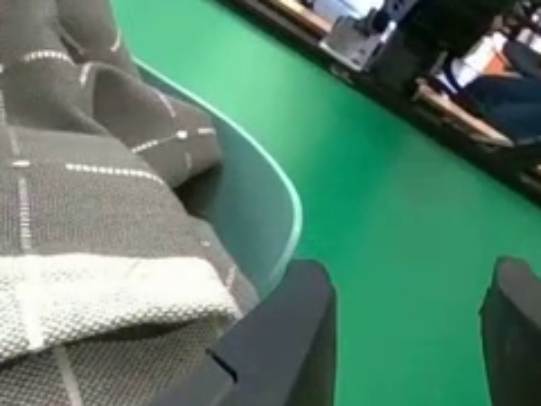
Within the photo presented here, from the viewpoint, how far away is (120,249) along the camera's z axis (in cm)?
13.4

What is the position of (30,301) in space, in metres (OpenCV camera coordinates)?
(-0.036, 0.015, 0.115)

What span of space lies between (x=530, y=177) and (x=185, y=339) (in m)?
0.742

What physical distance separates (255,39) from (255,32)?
17 mm

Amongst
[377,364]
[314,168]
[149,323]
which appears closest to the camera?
[149,323]

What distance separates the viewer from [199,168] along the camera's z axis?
22.5 cm

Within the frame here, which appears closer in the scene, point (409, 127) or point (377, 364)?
point (377, 364)

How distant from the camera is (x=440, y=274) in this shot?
0.522 metres

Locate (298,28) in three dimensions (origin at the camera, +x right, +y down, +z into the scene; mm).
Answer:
(33, -195, 810)

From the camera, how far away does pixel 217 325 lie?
128mm

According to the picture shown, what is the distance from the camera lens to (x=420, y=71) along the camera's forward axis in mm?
746

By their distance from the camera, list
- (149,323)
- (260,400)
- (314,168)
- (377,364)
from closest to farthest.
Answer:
(260,400), (149,323), (377,364), (314,168)

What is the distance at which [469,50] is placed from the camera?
28.46 inches

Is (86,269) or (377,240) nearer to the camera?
(86,269)

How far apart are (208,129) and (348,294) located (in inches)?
9.10

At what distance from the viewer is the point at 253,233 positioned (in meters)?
0.230

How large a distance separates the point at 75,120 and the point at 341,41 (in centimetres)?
64.3

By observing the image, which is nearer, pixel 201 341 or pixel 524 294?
pixel 524 294

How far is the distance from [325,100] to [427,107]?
145mm

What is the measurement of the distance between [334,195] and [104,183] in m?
0.402

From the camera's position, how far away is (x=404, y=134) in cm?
74.1

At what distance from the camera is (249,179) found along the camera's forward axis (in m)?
0.238

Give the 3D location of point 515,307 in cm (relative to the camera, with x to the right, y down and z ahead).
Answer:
(2.9, 1.3, 8.6)
